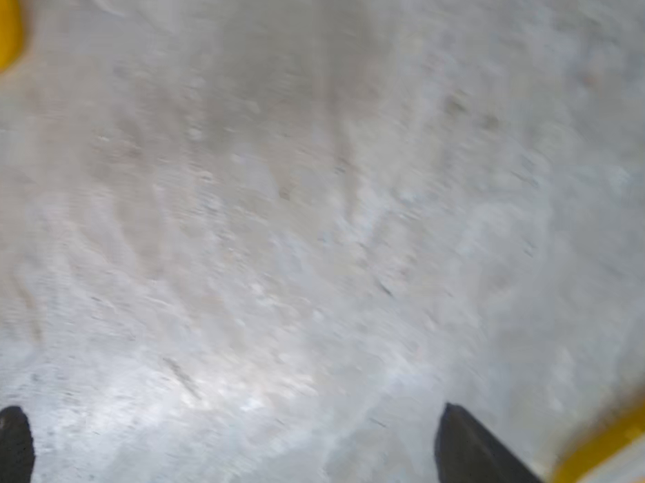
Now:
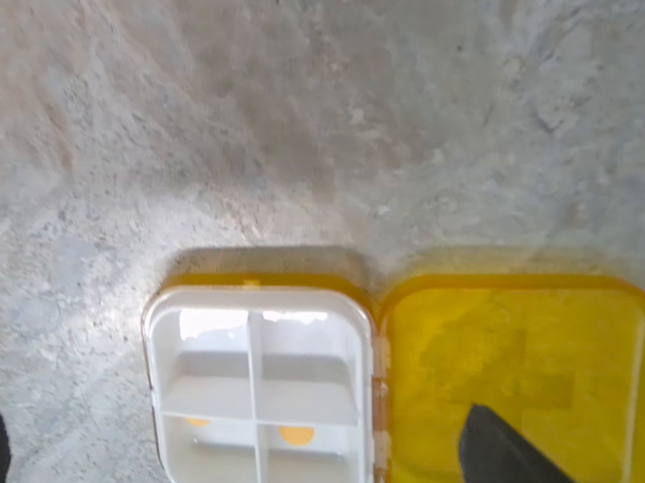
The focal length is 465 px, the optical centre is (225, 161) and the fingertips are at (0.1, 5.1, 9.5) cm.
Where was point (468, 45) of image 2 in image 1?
[327, 237]
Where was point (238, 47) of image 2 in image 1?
[166, 244]
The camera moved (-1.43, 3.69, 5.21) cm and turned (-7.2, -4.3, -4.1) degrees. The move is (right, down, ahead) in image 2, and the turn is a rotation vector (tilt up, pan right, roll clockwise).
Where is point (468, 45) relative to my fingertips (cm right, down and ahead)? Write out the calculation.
In image 1: (327, 237)
Lens distortion: small, but non-square pixels can throw off triangulation
Depth ≈ 12.4 cm
Right of the camera ≈ 6.5 cm
Down from the camera ≈ -2.9 cm
From the fingertips = (right, down, depth) − fingertips = (6.5, -2.9, 12.4) − (0.1, 5.1, 9.5) = (6.4, -8.0, 2.9) cm
Between the fingers? no
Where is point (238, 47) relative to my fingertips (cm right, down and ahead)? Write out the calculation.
In image 1: (166, 244)
Lens distortion: small, but non-square pixels can throw off triangulation
Depth ≈ 13.6 cm
Right of the camera ≈ 0.4 cm
Down from the camera ≈ -3.1 cm
From the fingertips = (right, down, depth) − fingertips = (0.4, -3.1, 13.6) − (0.1, 5.1, 9.5) = (0.3, -8.2, 4.1) cm
Between the fingers? no
